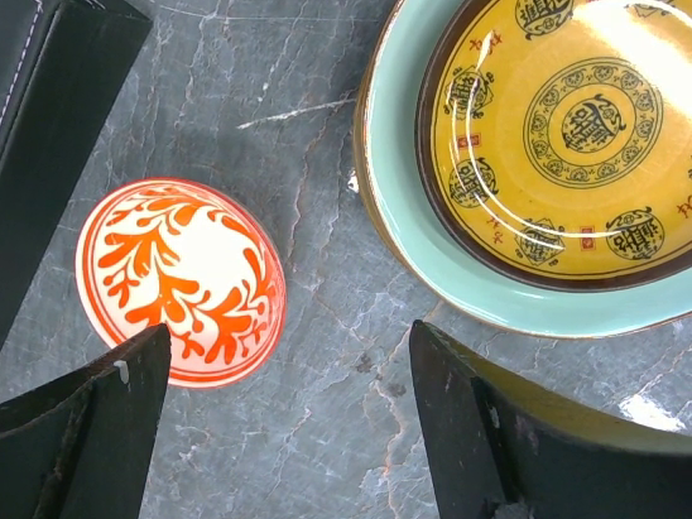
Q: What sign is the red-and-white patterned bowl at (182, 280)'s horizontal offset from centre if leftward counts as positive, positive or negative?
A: positive
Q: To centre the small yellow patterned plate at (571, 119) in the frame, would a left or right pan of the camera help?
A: right
